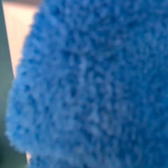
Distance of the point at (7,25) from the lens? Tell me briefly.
I'd say 5 inches.
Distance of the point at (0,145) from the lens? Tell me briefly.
I'd say 8 inches.
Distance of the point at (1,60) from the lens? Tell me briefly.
I'd say 6 inches.
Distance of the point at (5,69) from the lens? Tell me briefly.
I'd say 6 inches.
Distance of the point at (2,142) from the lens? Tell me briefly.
I'd say 8 inches.
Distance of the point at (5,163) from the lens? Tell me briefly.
I'd say 9 inches.
